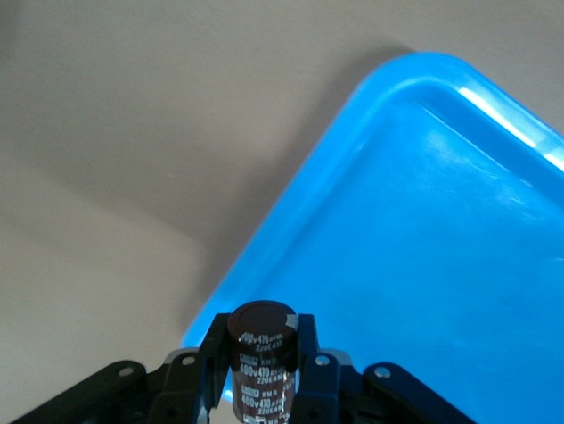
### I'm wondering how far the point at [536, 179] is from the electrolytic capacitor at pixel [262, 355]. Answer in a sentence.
The Euclidean distance from the electrolytic capacitor at pixel [262, 355] to the point at [536, 179] measures 17.3 centimeters.

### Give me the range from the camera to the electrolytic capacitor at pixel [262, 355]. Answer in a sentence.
The distance between the lens and the electrolytic capacitor at pixel [262, 355] is 13.1 centimeters.

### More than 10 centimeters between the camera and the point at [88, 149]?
yes

